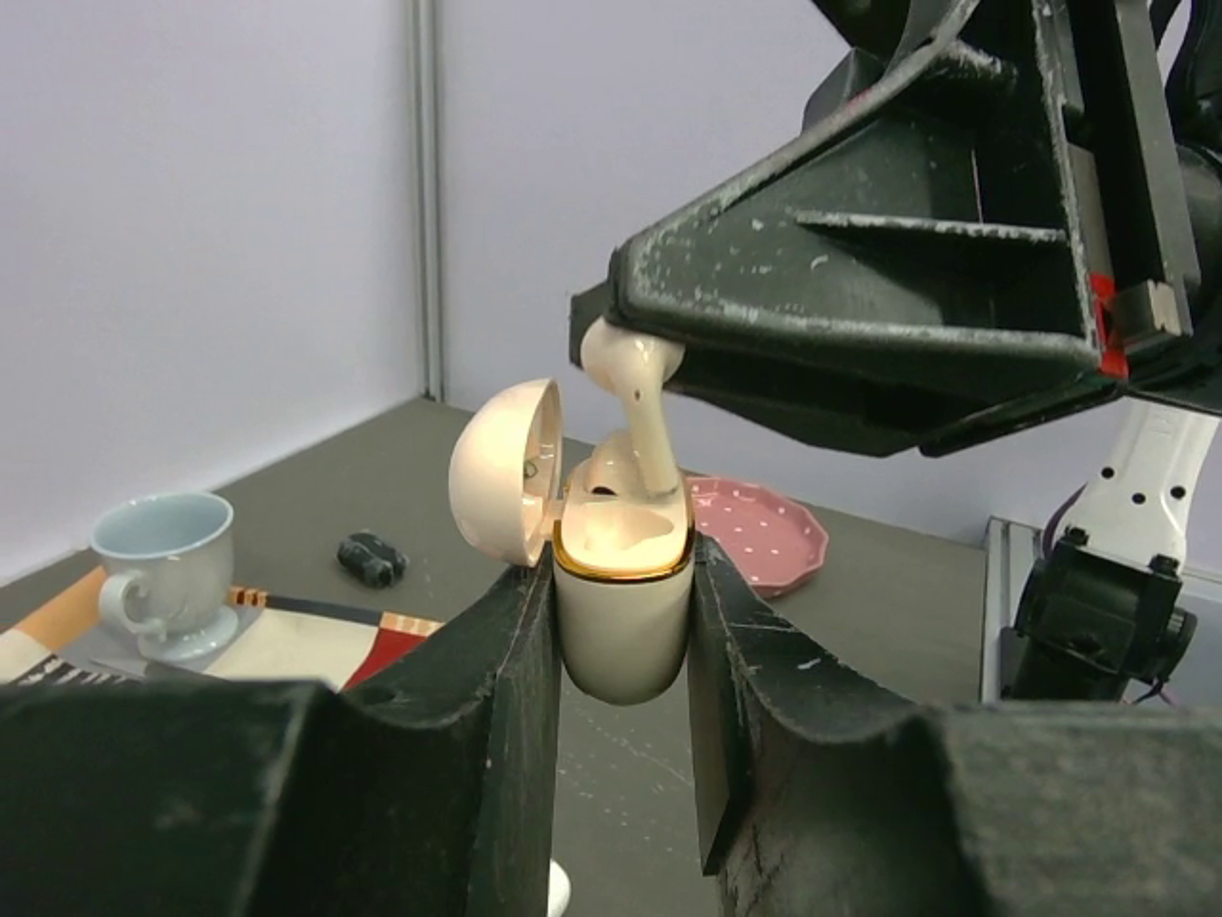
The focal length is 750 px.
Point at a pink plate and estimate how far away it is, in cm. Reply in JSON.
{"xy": [770, 533], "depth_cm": 72.1}
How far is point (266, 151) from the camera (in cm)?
73.0
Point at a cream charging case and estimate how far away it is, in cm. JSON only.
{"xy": [621, 545], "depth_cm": 11.7}
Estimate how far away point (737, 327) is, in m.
0.11
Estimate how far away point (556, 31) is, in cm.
80.7
